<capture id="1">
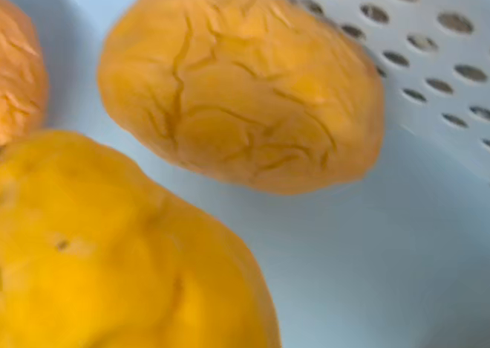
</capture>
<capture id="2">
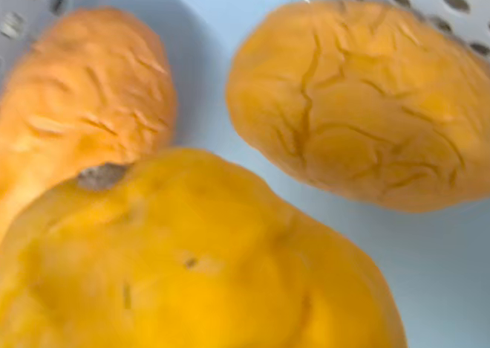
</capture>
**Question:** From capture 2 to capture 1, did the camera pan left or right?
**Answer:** right

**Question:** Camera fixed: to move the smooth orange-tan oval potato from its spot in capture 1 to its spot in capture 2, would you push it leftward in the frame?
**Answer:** no

